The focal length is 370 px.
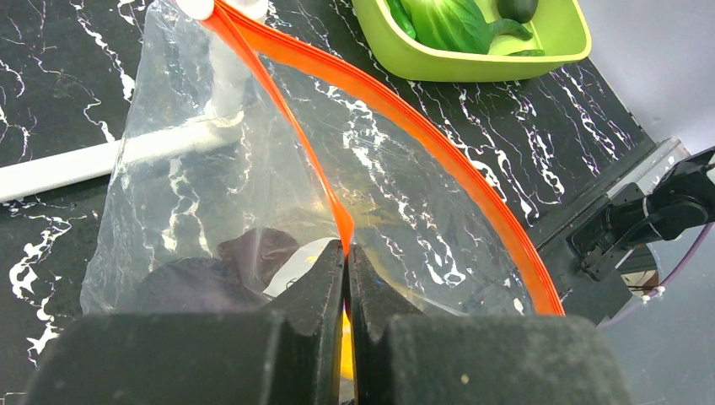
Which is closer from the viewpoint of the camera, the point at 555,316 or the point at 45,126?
the point at 555,316

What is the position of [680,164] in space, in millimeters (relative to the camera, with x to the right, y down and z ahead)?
(405, -52, 441)

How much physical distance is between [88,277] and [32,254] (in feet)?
0.146

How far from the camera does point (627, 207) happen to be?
48.6 cm

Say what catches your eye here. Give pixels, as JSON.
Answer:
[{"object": "clear plastic bag", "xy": [185, 194]}, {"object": "plum", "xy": [253, 253]}]

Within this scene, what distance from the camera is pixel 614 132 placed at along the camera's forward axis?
61.5 cm

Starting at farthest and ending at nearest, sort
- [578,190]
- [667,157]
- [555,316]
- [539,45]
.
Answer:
1. [667,157]
2. [539,45]
3. [578,190]
4. [555,316]

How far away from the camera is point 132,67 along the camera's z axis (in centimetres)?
36.2

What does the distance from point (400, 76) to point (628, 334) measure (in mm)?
456

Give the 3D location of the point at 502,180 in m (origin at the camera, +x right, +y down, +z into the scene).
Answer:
(0.204, -0.035, 0.487)

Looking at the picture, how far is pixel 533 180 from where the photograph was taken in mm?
508

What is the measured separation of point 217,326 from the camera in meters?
0.033

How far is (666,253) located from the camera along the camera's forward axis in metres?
0.561

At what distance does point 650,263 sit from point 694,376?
0.156 m

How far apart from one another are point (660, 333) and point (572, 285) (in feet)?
0.528

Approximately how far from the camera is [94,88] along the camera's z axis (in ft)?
1.127

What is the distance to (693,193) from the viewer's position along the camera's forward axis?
0.414 meters

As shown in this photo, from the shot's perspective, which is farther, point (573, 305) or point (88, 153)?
point (573, 305)
